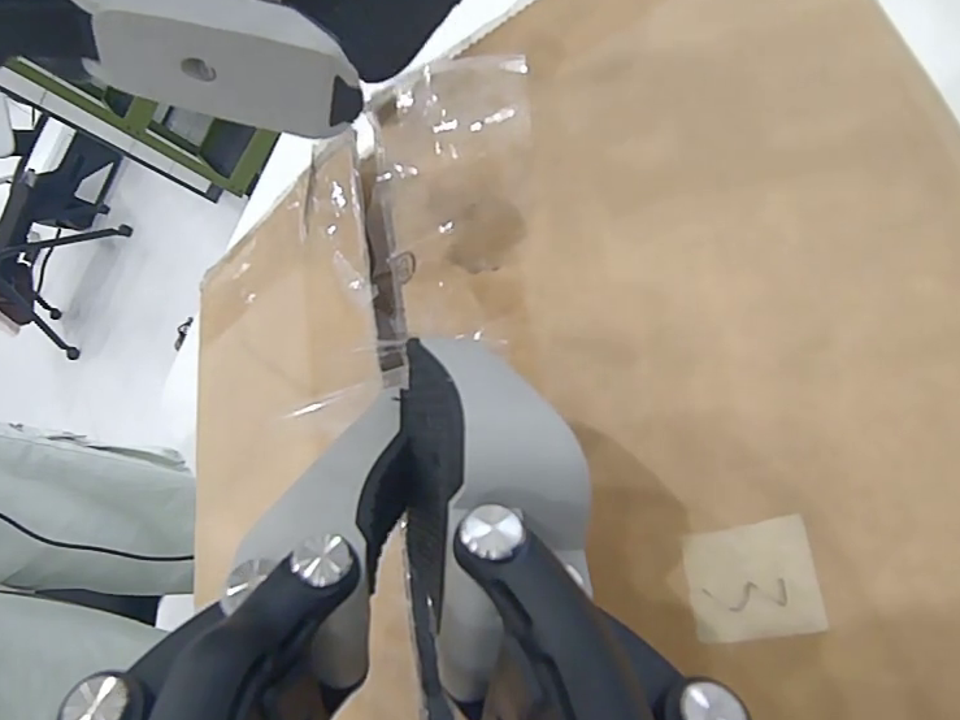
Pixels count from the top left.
The small paper label located at (x=754, y=584) — how wide is it in reality, in metres? Number only.
0.020
Depth of the cardboard box from the viewer, in metres? Number only.
0.102
